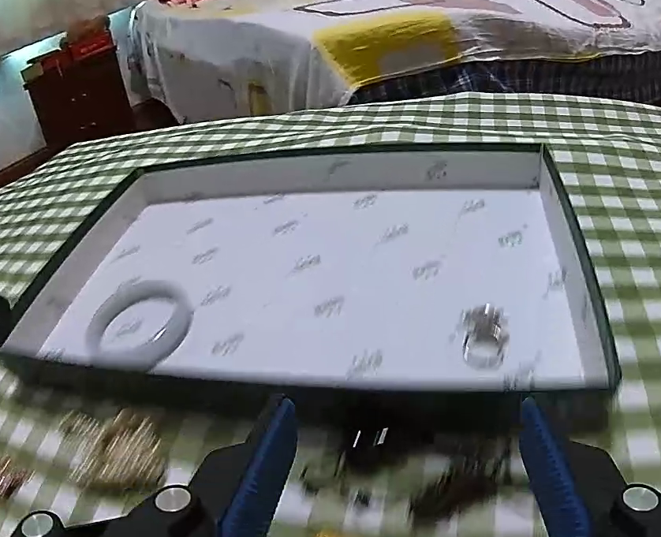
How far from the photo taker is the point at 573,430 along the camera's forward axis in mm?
182

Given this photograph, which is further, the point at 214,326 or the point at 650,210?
the point at 650,210

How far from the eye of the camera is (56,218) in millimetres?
445

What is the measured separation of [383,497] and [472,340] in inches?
3.64

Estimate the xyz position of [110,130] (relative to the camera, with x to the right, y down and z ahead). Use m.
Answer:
(-1.074, -0.655, 2.107)

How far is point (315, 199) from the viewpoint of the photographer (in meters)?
0.366

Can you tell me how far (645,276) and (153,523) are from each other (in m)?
0.282

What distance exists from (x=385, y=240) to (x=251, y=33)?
61.3cm

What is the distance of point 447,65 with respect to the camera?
666 millimetres

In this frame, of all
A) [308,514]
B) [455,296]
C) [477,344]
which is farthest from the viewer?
[455,296]

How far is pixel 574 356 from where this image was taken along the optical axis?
0.690 ft

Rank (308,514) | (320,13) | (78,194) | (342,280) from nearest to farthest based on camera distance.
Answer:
(308,514), (342,280), (78,194), (320,13)

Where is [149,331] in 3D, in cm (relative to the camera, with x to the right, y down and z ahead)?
(-11.1, 3.7, 28.0)

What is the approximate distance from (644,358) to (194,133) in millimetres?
512

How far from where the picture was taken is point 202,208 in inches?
15.19

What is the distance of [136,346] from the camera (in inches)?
10.66

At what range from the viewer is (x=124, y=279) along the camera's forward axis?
32.9 cm

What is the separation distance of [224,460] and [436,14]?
0.715 metres

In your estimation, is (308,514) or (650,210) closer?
(308,514)

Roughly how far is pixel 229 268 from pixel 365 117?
0.290m

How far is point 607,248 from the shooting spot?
10.67 inches

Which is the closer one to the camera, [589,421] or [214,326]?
[589,421]

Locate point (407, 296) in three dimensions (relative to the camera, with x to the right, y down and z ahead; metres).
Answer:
(0.042, 0.016, 0.266)
